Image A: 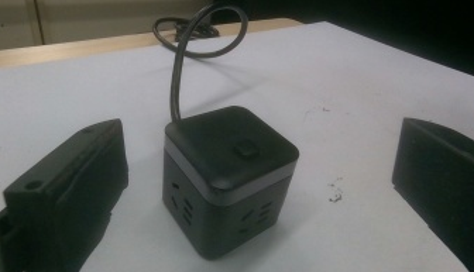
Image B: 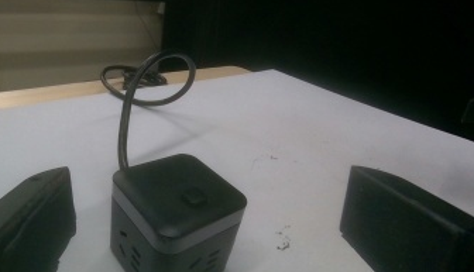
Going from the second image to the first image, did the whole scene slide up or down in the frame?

Up.

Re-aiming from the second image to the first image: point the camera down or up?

Down.

